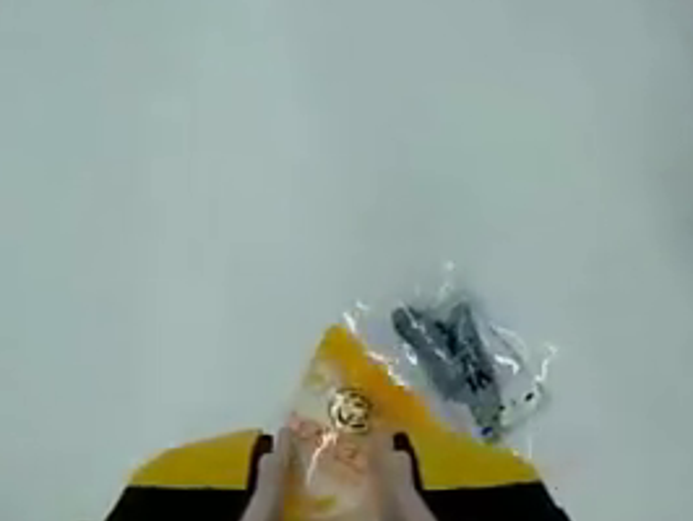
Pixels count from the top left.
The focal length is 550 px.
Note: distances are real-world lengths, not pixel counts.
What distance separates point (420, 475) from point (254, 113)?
approx. 7.7 inches
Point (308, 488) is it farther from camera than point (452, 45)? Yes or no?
no
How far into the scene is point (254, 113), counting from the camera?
approx. 9.7 inches
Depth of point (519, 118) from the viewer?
approx. 9.9 inches
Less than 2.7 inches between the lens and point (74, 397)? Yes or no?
no
